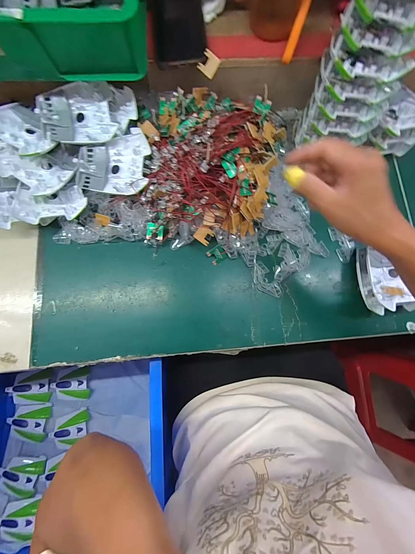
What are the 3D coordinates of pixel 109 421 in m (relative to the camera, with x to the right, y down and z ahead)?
(-0.277, 0.409, 0.678)

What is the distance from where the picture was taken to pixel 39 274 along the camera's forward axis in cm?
37.6

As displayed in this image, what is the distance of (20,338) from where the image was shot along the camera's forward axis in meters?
0.353

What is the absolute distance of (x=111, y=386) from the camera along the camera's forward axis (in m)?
0.696

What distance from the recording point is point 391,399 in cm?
108.3

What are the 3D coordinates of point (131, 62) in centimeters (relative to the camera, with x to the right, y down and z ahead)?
(-10.0, -28.1, 31.4)

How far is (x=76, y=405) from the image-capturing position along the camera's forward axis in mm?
679

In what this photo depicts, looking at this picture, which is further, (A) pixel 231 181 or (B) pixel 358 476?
(A) pixel 231 181

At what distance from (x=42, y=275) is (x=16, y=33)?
297 millimetres

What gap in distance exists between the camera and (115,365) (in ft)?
2.307

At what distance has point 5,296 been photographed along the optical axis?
1.190 ft

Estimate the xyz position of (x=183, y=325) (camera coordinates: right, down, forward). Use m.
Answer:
(-0.038, 0.076, 0.375)

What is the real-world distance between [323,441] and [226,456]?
0.139 m

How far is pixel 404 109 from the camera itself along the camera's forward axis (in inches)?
15.82

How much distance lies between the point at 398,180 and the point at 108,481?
0.598 m

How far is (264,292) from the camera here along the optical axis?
386 mm

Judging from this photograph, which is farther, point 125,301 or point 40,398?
point 40,398

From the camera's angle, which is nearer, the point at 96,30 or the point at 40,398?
the point at 96,30

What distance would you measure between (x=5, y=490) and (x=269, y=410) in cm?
76.7

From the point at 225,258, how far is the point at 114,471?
293 millimetres

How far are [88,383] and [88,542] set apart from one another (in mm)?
615

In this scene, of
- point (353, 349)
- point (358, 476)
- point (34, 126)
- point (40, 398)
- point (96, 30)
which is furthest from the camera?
point (353, 349)

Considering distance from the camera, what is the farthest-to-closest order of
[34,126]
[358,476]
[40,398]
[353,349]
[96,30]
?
1. [353,349]
2. [40,398]
3. [34,126]
4. [96,30]
5. [358,476]
